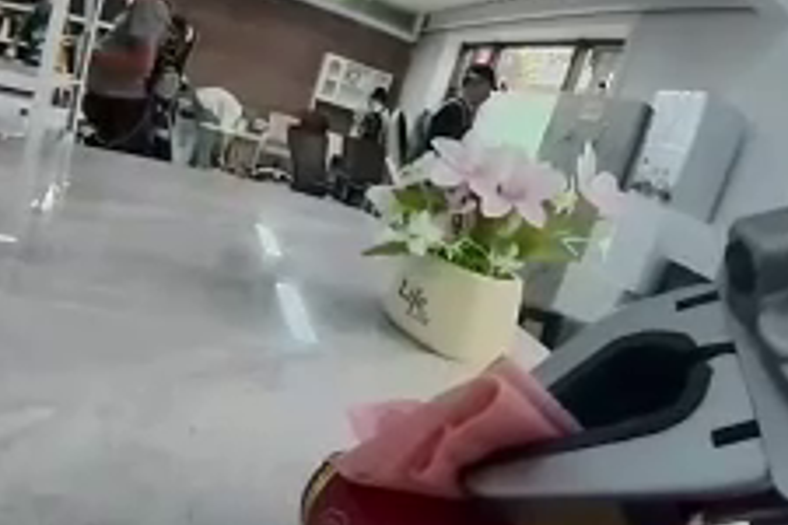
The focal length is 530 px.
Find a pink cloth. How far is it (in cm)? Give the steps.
Location: (418, 446)
Edges: (342, 472), (554, 401)
Apparent size = √((554 − 342)² + (472 − 401)²) = 224 px
Actual size ≈ 8.0 cm
Distance = focal length × actual size / apparent size = 530 × 8.0 / 224 = 18.9 cm
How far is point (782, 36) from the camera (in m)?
2.568
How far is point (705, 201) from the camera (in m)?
2.861
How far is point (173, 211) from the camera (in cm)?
58.9
